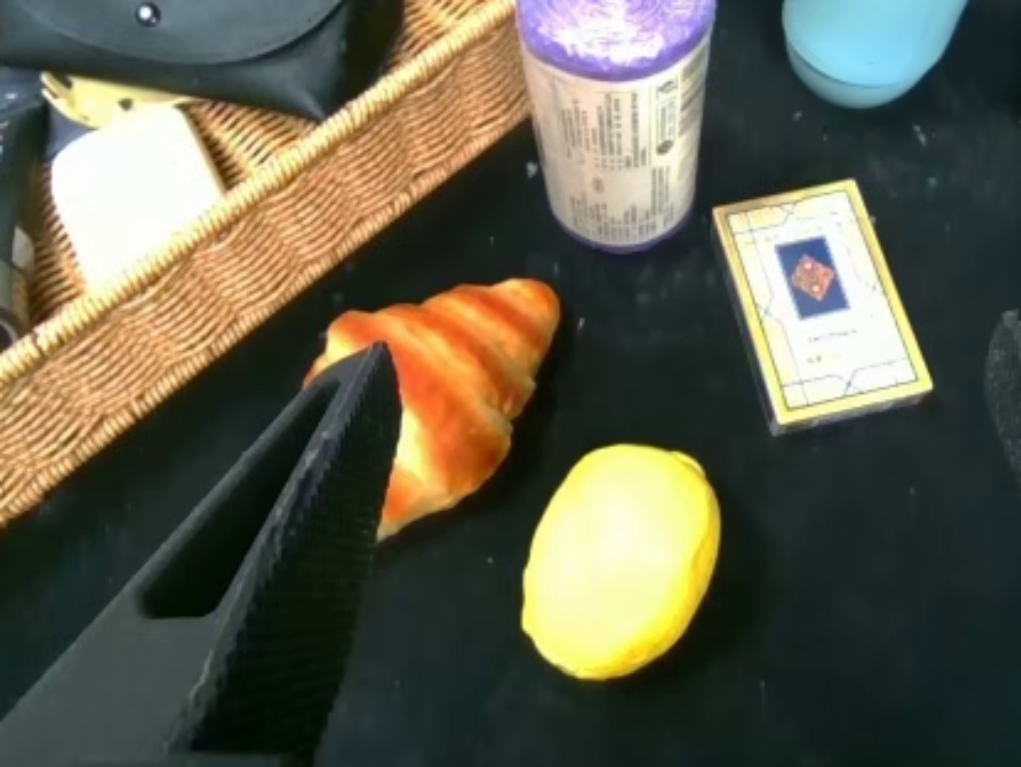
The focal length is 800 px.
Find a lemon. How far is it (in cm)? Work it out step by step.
Position in the image: (625, 548)
Edges: (592, 678), (648, 451)
Span in pixels = √((648 − 592)² + (678 − 451)²) = 234 px
True span ≈ 7.3 cm
Distance = focal length × true span / span in pixels = 800 × 7.3 / 234 = 25.0 cm
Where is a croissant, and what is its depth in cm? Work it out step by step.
Position in the image: (472, 339)
Edges: (419, 307), (493, 471)
Span in pixels = √((493 − 419)² + (471 − 307)²) = 180 px
True span ≈ 6.6 cm
Distance = focal length × true span / span in pixels = 800 × 6.6 / 180 = 29.3 cm
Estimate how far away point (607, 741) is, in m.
0.276
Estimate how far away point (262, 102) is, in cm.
33.4
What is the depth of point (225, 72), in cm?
32.5
